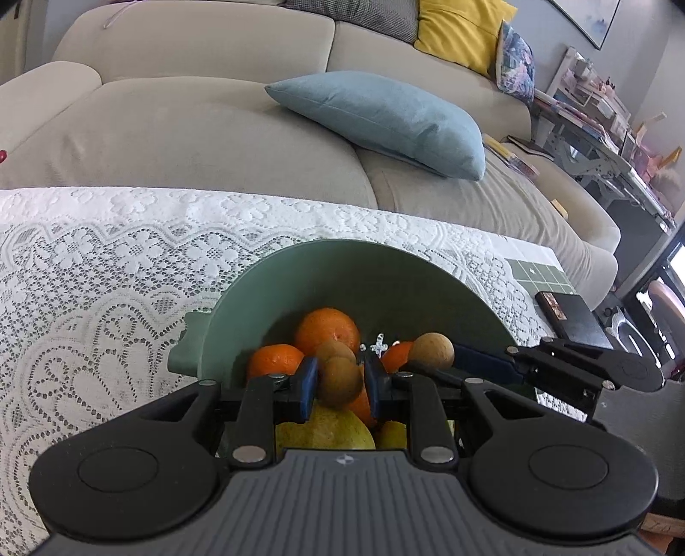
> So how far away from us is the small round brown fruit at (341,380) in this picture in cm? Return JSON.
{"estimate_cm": 14.4}
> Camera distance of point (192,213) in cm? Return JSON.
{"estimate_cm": 31.1}
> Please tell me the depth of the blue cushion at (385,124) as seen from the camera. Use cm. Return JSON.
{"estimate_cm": 52.8}
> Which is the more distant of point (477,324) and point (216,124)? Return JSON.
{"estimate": "point (216,124)"}
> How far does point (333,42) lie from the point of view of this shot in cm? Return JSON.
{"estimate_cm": 82.7}
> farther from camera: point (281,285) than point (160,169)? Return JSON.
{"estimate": false}
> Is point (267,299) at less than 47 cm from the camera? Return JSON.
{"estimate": true}
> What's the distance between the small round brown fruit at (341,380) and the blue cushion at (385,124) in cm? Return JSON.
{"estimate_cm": 51.8}
